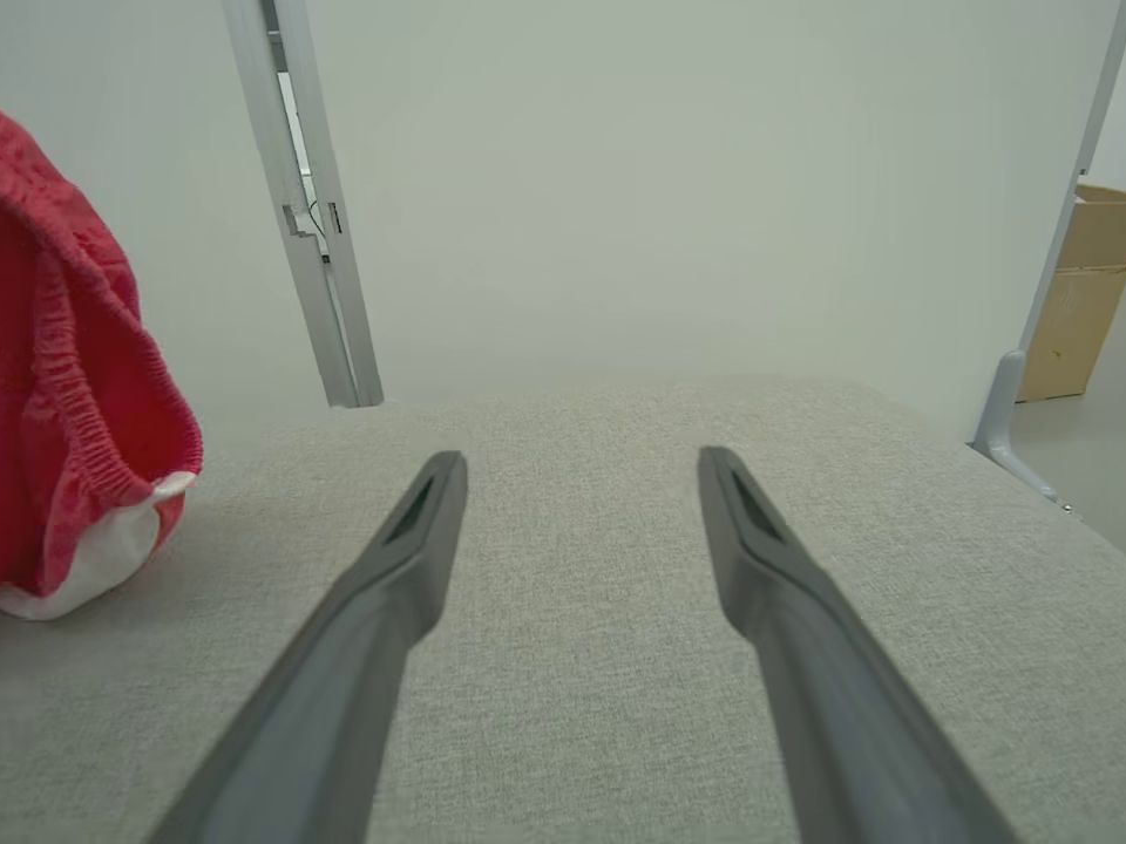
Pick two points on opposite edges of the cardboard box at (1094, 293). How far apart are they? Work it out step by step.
Real span ≈ 43.1 cm
Edges: (1065, 395), (1125, 192)
Span in the image = √((1125 - 1065)² + (395 - 192)²) = 212 px
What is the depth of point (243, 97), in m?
0.62
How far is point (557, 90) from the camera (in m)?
0.65
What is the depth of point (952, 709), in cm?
22.3
